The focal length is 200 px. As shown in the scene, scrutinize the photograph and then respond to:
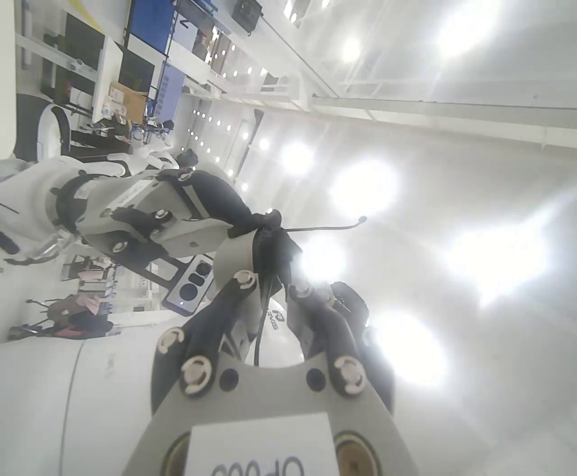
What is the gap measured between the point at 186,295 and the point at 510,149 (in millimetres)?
3550

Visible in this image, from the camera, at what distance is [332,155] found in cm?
427.7

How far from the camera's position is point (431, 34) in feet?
9.137

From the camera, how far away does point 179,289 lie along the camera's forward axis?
214 mm

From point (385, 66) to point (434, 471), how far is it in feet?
18.693

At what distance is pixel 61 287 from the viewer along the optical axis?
344.8 centimetres

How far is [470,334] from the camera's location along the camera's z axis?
2.297 m

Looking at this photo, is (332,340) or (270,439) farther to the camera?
(332,340)

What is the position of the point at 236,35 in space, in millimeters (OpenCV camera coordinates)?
(-839, -4148, 4155)

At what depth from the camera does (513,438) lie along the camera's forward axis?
6.395 ft

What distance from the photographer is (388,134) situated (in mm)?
3502

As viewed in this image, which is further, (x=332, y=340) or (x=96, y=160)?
(x=96, y=160)

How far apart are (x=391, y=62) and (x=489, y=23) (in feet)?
4.078

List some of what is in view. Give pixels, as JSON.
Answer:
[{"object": "zip tie", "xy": [324, 229]}]

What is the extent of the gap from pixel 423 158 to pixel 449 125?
473 mm

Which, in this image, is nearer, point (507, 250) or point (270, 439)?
point (270, 439)

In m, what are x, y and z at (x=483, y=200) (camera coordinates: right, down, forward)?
(2.434, -0.419, 2.372)

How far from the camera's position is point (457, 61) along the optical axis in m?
2.541
